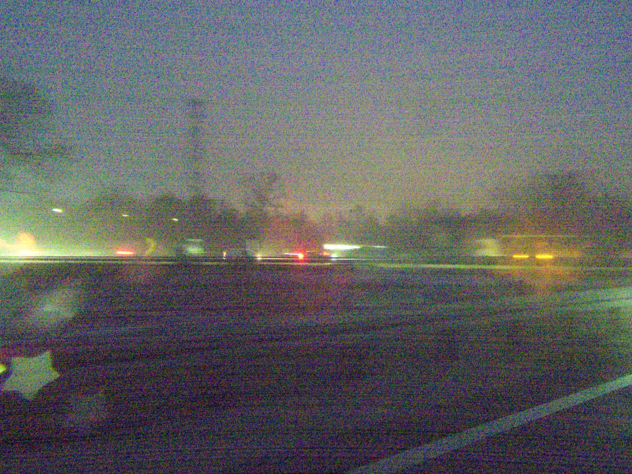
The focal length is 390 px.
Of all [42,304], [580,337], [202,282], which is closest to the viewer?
[580,337]

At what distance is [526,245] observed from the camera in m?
54.9

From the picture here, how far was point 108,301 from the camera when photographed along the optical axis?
9091 millimetres

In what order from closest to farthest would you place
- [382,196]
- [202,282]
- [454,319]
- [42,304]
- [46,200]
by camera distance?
[382,196] → [454,319] → [42,304] → [202,282] → [46,200]

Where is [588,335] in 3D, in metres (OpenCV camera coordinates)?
(4.19, 1.46, 5.88)

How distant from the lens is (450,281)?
51.3ft

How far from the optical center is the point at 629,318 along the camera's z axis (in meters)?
6.66

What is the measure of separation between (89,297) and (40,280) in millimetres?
5499

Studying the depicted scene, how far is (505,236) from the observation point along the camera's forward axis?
56004 millimetres

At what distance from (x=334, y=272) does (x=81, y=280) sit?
1154 centimetres

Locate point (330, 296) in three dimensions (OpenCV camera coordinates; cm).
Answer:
(39, 150, 1026)

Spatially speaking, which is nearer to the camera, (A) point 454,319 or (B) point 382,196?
(B) point 382,196

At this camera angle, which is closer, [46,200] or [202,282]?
[202,282]

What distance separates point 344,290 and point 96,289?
7184 millimetres

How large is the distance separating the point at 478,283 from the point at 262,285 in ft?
27.8

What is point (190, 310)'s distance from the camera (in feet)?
26.7

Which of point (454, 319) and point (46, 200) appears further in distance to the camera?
point (46, 200)

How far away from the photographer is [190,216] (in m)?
28.6

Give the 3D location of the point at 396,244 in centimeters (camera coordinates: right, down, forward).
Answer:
(83, 7, 400)

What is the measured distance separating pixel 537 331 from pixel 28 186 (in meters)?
31.0

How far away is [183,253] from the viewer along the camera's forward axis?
27.2 m

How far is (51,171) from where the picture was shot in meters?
27.8

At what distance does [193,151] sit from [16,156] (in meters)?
10.8
